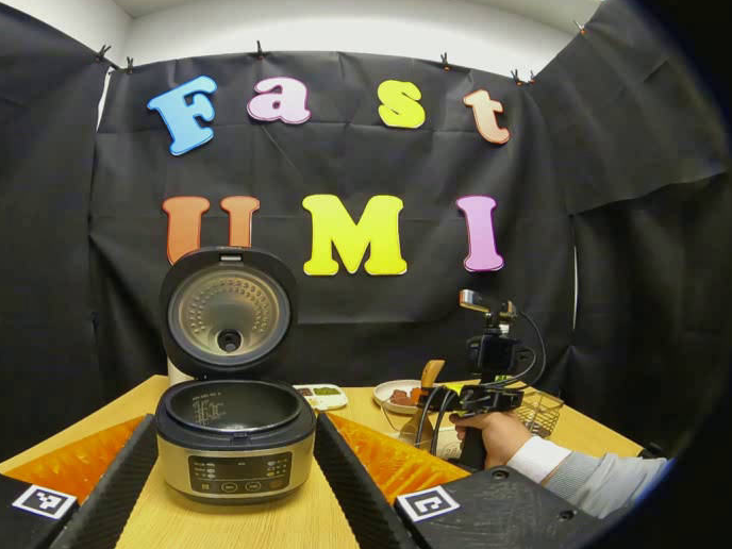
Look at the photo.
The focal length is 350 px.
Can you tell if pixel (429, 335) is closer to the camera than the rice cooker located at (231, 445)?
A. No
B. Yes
A. No
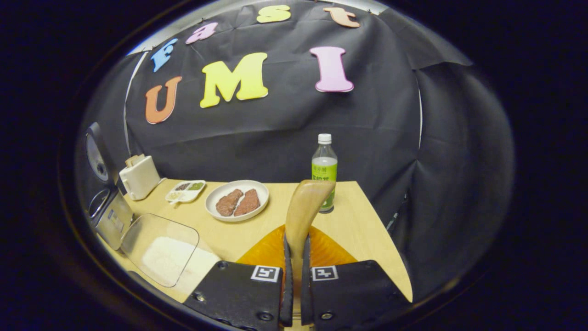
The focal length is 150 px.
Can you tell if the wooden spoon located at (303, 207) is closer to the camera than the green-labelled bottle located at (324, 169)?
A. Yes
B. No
A. Yes
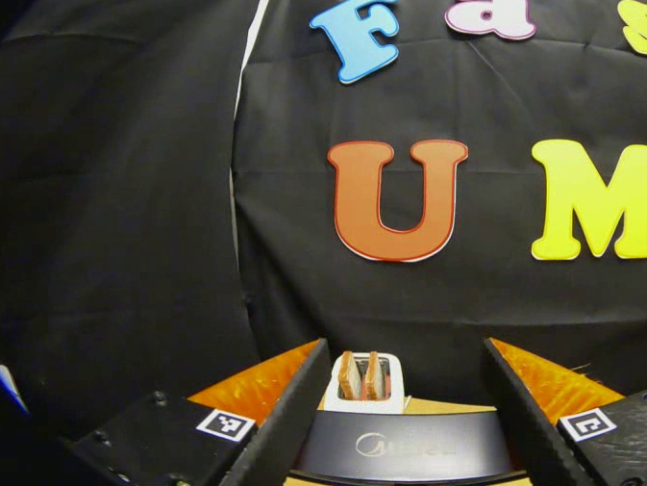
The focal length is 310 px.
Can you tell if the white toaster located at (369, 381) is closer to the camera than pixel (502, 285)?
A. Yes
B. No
A. Yes
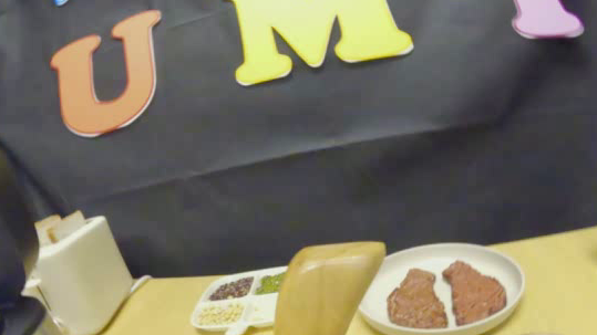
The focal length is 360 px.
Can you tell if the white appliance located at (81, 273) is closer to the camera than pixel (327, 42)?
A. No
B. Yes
B. Yes
